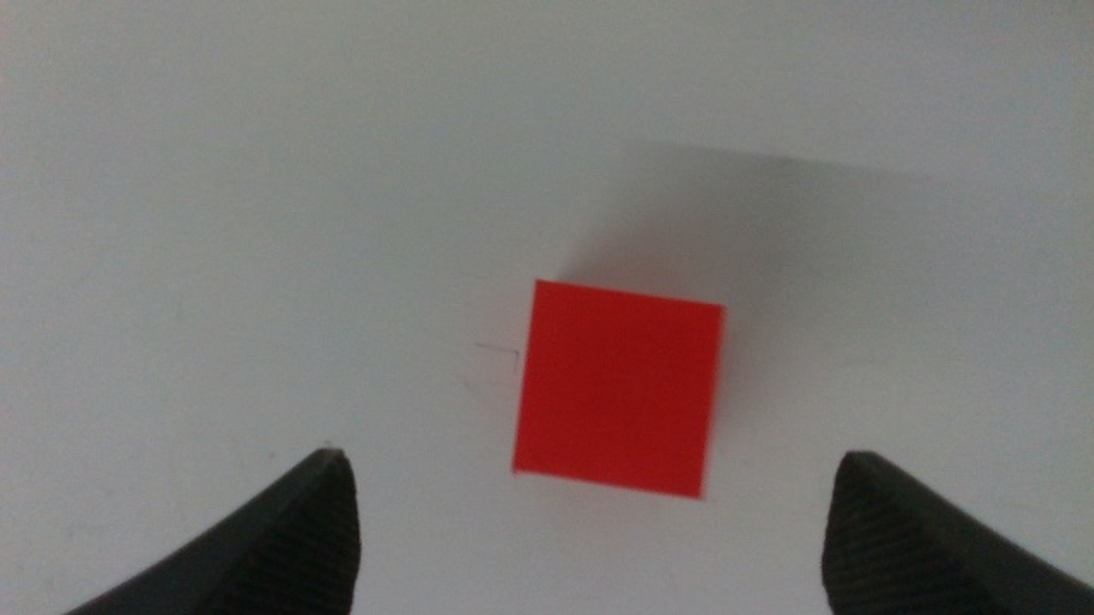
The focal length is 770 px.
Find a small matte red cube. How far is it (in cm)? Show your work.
Location: (621, 364)
Edges: (605, 481), (631, 293)
Size in pixels = √((631 − 605)² + (481 − 293)²) = 190 px
Physical size ≈ 5.0 cm
Depth = focal length × physical size ÷ size in pixels = 770 × 5.0 ÷ 190 = 20.3 cm
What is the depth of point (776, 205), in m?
0.24
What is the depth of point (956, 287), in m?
0.24
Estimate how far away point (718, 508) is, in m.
0.24
